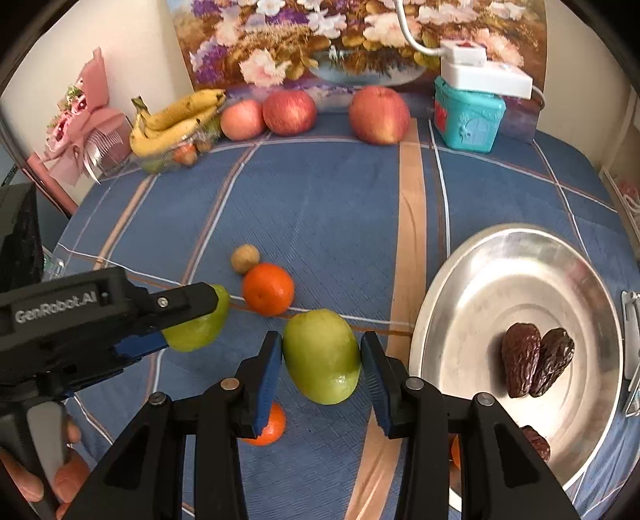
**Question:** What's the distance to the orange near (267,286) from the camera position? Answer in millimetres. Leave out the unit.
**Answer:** 168

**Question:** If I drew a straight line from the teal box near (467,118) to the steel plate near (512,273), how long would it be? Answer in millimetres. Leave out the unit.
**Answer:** 180

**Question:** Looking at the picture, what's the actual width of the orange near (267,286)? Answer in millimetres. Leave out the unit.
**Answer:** 38

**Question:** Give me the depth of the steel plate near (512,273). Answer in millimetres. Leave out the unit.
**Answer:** 161

